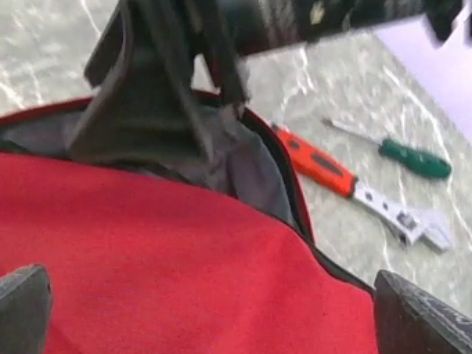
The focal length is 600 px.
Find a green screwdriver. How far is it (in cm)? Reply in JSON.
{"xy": [421, 161], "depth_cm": 67.7}
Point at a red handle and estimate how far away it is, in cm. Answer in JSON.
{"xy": [312, 161], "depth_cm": 60.9}
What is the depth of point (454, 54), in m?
0.766
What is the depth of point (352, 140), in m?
0.677
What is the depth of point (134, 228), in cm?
36.6
